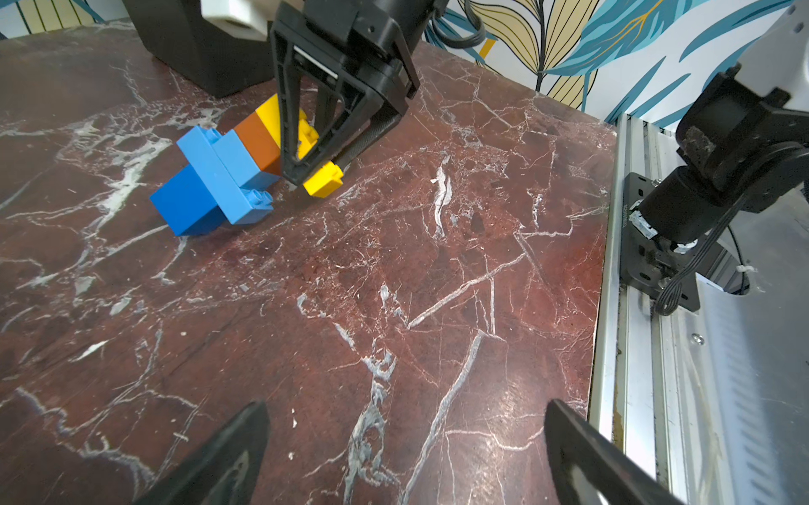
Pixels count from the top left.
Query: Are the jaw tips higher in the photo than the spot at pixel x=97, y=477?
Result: yes
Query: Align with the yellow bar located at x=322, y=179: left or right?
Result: left
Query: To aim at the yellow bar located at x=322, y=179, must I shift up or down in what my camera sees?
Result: up
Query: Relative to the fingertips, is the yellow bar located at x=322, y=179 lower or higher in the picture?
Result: higher
